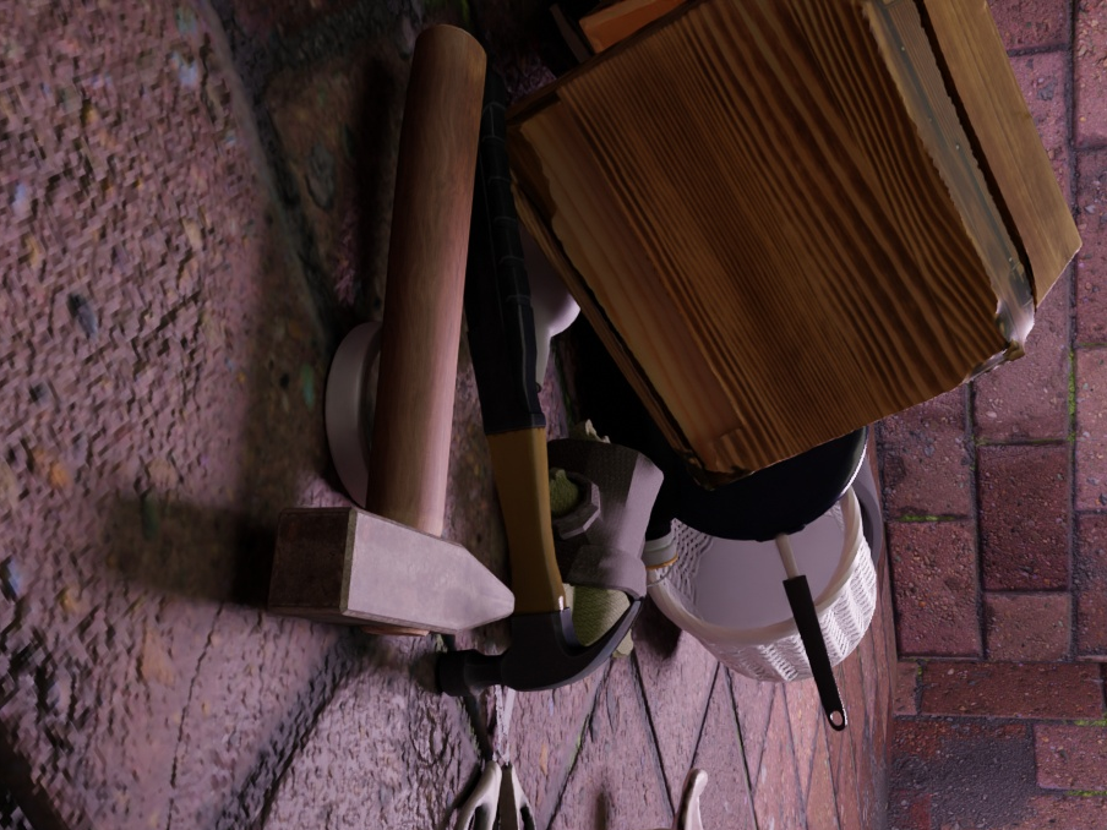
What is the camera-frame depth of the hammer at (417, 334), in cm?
53.9
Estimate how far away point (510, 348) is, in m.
0.59
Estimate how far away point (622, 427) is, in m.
0.83
